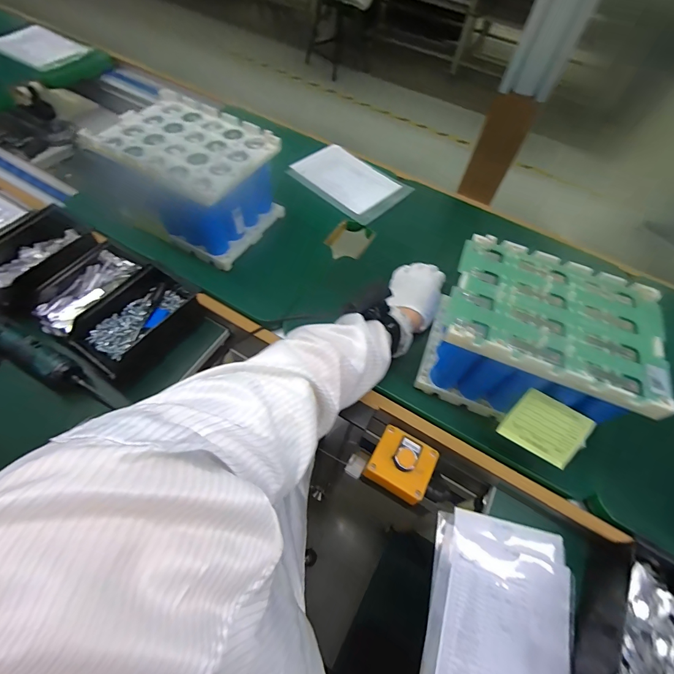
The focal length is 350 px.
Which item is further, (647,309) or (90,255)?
(90,255)

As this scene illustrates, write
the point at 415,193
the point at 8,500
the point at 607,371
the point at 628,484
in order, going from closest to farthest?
the point at 8,500, the point at 607,371, the point at 628,484, the point at 415,193

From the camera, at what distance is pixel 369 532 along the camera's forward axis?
1108 millimetres

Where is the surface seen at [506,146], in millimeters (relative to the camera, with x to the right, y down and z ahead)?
(330, -370, 671)

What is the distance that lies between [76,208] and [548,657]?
3.173 feet

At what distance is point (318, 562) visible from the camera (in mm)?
1075

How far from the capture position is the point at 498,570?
438 millimetres

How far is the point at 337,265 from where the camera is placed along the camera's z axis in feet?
2.086

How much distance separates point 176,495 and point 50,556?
1.94 inches

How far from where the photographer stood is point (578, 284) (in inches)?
17.59

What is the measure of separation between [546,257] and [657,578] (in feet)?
1.372

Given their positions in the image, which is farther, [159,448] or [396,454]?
[396,454]

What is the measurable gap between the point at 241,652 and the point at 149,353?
41.7cm

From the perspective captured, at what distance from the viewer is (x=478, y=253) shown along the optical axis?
460mm

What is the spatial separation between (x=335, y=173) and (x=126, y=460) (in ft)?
2.462

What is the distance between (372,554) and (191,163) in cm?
112.9

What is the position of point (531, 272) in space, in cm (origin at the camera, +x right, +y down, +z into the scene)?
(25.3, -8.4, 45.0)

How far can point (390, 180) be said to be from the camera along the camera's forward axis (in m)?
0.776

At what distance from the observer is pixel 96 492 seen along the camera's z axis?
0.509ft

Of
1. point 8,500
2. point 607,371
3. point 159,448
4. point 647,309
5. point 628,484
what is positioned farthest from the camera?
point 628,484

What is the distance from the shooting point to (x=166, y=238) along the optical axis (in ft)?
2.048

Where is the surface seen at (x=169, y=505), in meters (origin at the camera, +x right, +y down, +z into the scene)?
(-0.084, 0.085, 0.176)

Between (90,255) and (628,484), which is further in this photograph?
(90,255)
